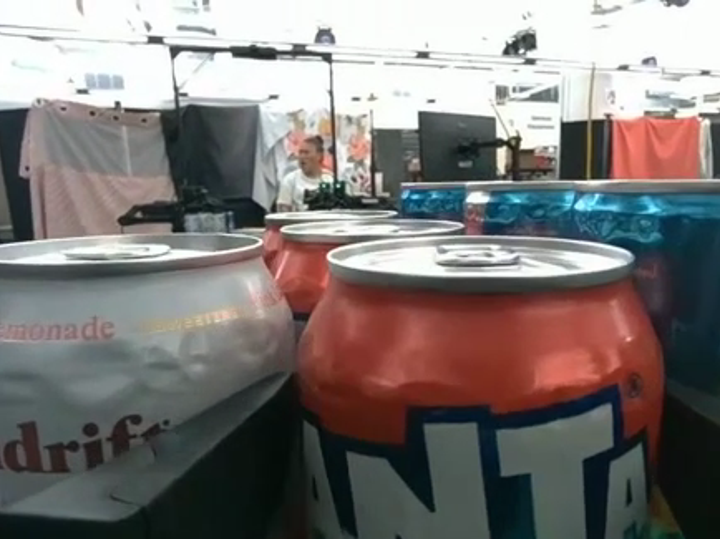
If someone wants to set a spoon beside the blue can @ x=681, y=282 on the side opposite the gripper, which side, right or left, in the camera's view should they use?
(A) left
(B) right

B

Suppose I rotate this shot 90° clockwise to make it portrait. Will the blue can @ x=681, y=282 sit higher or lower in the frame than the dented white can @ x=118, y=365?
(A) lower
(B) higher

A

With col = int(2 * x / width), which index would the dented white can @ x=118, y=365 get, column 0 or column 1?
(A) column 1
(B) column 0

B

